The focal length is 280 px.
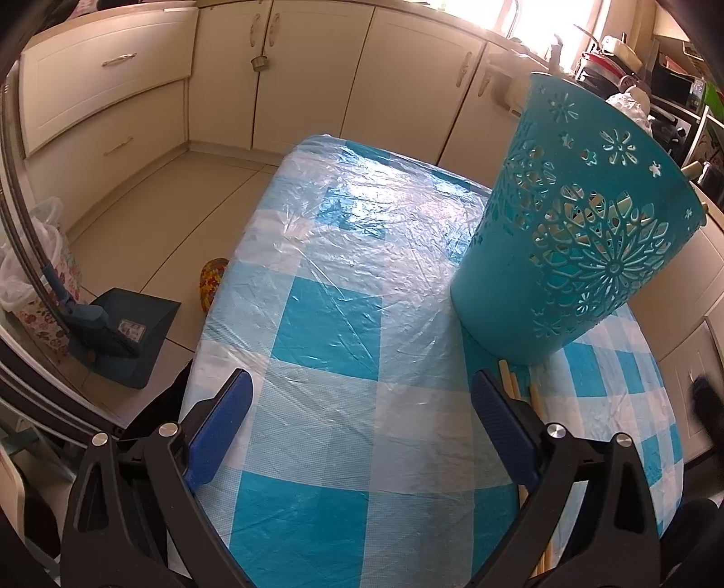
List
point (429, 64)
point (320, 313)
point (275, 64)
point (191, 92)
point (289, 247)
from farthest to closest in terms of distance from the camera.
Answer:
point (191, 92) > point (275, 64) > point (429, 64) > point (289, 247) > point (320, 313)

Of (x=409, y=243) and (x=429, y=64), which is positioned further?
(x=429, y=64)

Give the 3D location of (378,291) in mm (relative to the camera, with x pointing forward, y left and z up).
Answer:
(177, -12, 2)

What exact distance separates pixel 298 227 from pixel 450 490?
0.191 metres

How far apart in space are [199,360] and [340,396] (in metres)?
0.072

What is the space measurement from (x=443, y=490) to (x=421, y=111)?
0.991 metres

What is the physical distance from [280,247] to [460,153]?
3.004ft

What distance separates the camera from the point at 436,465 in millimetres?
114

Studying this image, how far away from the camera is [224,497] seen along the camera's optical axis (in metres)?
0.081

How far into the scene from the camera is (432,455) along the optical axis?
0.385 ft

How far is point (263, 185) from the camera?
0.963 meters

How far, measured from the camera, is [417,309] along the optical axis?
0.176 m

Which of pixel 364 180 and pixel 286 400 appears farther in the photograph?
pixel 364 180

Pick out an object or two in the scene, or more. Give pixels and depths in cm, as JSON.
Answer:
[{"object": "checked tablecloth", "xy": [326, 326], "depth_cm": 15.1}, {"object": "dustpan", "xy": [121, 339], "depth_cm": 31.9}]

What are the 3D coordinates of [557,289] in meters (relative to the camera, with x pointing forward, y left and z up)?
(0.114, -0.099, 0.003)

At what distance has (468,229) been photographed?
10.18 inches

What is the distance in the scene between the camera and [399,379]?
14.1 centimetres

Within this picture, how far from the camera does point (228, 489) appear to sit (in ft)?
0.277
